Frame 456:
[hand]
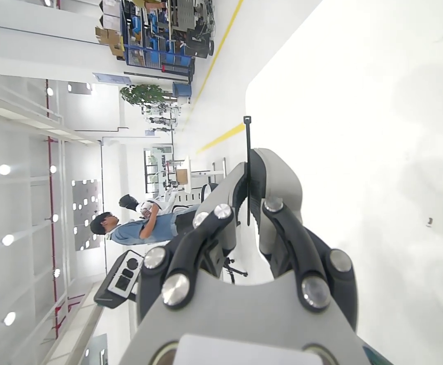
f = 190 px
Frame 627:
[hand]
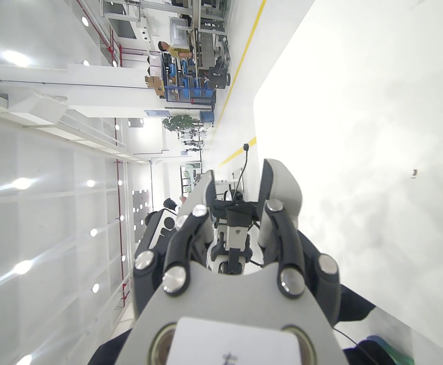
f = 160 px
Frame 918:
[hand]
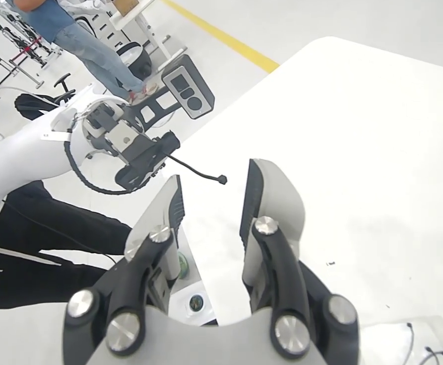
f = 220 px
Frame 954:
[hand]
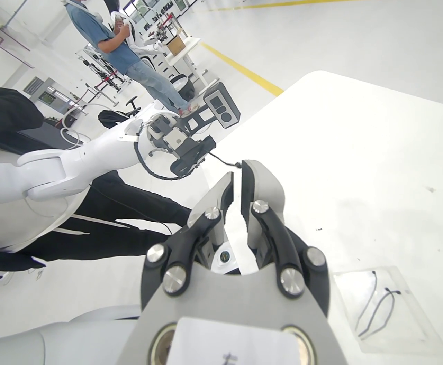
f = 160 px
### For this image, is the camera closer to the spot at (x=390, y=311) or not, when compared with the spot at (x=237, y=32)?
yep

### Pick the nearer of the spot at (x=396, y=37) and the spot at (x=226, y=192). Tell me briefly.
Closer: the spot at (x=226, y=192)

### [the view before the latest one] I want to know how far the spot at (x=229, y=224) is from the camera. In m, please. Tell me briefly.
It's 0.46 m away.

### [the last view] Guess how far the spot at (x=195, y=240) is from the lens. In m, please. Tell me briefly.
The camera is 0.07 m from the spot at (x=195, y=240).

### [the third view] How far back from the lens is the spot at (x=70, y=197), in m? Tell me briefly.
It's roughly 2.13 m from the lens.

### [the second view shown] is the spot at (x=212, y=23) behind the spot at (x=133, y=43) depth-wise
nope

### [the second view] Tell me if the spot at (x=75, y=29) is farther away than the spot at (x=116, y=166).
nope

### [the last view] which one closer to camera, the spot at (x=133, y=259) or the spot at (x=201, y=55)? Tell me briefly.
I'd say the spot at (x=133, y=259).

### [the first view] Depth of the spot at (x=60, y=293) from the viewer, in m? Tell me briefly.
Approximately 6.13 m.

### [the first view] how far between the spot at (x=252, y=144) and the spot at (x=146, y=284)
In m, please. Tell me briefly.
The distance is about 0.57 m.

